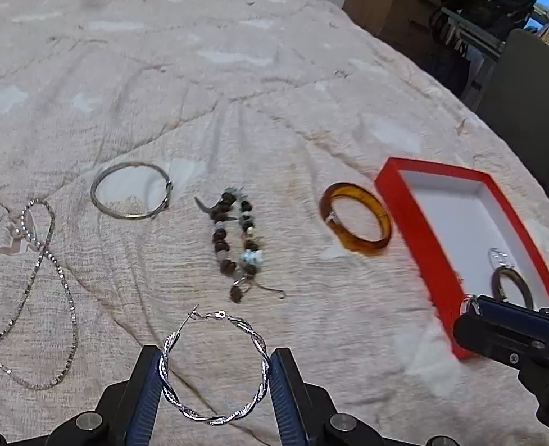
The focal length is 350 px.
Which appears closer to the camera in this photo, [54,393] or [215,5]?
[54,393]

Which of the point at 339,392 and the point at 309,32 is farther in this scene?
the point at 309,32

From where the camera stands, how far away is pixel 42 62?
390 millimetres

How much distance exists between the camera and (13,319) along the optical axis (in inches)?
6.40

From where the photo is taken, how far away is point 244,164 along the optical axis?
31.6cm

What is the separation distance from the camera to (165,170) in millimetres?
285

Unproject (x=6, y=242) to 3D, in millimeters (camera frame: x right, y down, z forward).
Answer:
(-186, 8, 189)

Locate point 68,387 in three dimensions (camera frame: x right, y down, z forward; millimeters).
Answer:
(-115, 92, 154)

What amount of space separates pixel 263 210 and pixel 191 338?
0.125 m

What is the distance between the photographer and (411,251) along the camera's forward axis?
0.308 meters

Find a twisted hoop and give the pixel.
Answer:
(217, 372)

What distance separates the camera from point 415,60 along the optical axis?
5.565 feet

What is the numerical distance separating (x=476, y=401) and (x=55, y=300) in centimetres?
32.1

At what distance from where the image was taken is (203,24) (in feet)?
2.108

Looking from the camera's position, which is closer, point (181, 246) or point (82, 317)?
point (82, 317)

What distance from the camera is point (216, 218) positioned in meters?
0.260

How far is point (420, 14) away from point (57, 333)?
1.999 m

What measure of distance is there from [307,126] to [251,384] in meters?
0.302
